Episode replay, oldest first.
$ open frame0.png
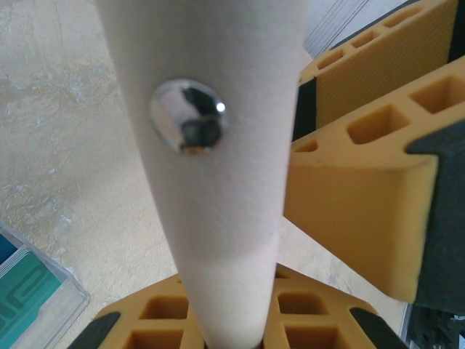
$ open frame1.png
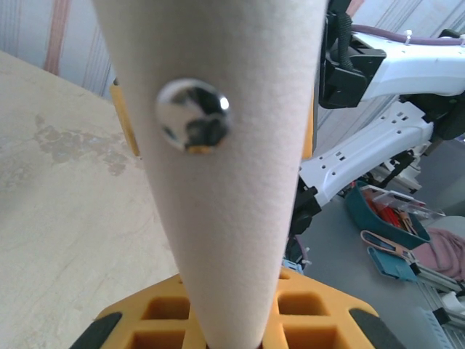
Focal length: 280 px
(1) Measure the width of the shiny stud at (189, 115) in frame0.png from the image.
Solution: ~11 millimeters.
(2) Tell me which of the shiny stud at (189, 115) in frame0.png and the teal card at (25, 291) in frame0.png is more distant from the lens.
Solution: The teal card.
